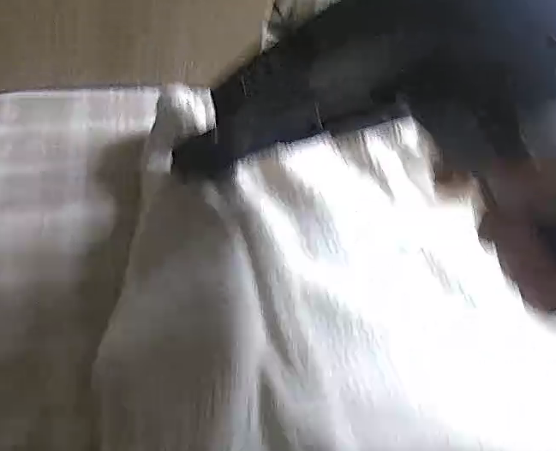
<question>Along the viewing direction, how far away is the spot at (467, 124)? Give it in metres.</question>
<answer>0.124 metres</answer>
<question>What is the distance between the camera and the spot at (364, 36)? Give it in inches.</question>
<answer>5.1 inches</answer>
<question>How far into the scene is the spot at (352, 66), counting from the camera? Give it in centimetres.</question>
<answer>13.2 centimetres</answer>
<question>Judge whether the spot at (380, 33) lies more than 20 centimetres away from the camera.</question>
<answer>no</answer>
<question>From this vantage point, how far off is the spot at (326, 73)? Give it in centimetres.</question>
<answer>13.6 centimetres</answer>
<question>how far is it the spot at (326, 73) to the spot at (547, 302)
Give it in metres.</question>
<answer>0.082 metres</answer>
